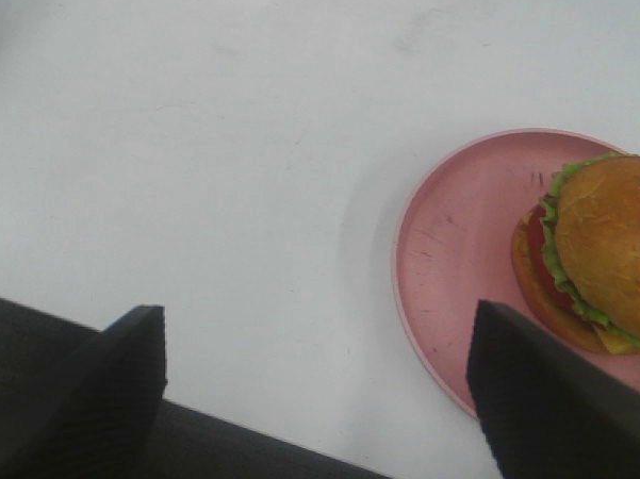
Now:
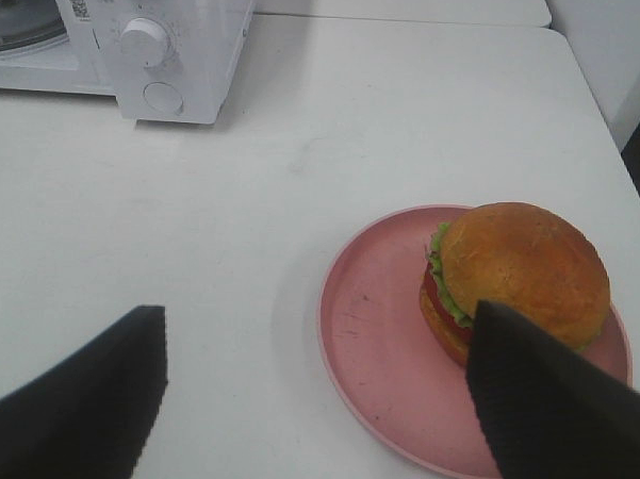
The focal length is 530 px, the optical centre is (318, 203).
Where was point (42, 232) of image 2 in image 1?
[116, 62]
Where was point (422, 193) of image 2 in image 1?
[545, 107]
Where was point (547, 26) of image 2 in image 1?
out of view
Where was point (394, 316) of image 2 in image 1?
[478, 248]
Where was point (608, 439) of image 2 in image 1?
on the gripper
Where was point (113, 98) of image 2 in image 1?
out of view
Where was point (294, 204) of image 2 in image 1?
[393, 90]
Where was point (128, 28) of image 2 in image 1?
out of view
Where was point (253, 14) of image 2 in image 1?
out of view
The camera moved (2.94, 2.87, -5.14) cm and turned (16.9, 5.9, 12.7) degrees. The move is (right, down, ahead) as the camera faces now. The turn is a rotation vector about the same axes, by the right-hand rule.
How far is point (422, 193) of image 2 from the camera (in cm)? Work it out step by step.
Same point in image 1: (545, 107)
Lens distortion: small
Without the rotation = (545, 107) rotated by (-16.9, -5.9, -12.7) degrees = (471, 225)
Shift in x = 471 − 422 = 49 px
Pixels from centre = 471 − 318 = 153 px
Depth = (focal length × move right − pixels from centre × move ahead) ÷ shift = (530 × 2.94 − 153 × (-5.14)) ÷ 49 = (1558.2 − (-786.42)) ÷ 49 = 2344.62 ÷ 49 = 47.8 cm
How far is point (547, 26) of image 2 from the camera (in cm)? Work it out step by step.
Same point in image 1: out of view, so can't triangulate
Depth by eye ≈ 70.1 cm
